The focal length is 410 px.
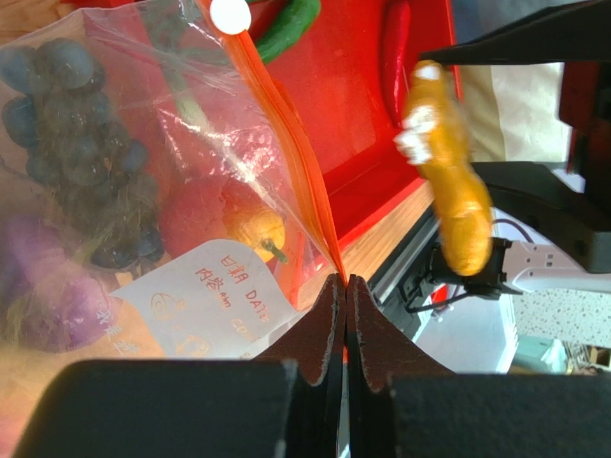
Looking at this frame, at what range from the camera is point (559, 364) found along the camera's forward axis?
2934 mm

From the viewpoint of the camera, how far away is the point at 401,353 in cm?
7.8

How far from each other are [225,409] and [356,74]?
511 mm

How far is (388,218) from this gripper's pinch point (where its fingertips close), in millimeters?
441

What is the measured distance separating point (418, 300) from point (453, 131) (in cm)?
49.1

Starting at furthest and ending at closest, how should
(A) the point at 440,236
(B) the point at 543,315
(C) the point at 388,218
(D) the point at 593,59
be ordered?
(B) the point at 543,315 → (A) the point at 440,236 → (C) the point at 388,218 → (D) the point at 593,59

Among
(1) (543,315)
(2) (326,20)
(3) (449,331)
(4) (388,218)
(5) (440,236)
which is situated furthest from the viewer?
(1) (543,315)

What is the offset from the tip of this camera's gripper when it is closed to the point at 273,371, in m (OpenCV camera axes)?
(-0.018, -0.009, -0.115)

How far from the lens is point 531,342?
9.230ft

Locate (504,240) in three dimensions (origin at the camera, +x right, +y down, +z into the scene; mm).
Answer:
(282, 17, 558)

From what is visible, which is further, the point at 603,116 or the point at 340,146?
the point at 340,146

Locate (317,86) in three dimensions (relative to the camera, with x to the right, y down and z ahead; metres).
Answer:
(0.014, -0.154, 0.449)

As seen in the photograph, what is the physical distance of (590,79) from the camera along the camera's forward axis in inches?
6.95

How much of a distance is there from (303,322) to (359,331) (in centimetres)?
1.5

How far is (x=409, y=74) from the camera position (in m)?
0.552

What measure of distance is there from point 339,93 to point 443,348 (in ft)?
1.629

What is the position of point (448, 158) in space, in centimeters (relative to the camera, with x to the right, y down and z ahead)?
(6.4, -3.1, 17.8)

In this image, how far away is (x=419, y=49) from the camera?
53.6cm

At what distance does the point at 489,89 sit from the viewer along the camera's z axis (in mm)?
568

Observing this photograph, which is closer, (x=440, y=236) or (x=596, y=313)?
(x=440, y=236)

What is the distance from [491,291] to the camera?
1.865 ft

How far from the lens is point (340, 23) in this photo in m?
0.470

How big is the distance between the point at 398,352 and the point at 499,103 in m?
0.596

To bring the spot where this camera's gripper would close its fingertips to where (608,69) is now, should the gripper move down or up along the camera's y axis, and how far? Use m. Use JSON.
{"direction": "up", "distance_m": 0.090}

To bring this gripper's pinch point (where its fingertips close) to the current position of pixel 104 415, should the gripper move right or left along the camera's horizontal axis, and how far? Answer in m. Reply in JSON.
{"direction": "left", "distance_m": 0.030}

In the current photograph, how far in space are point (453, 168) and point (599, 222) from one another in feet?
0.221

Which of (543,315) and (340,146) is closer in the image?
(340,146)
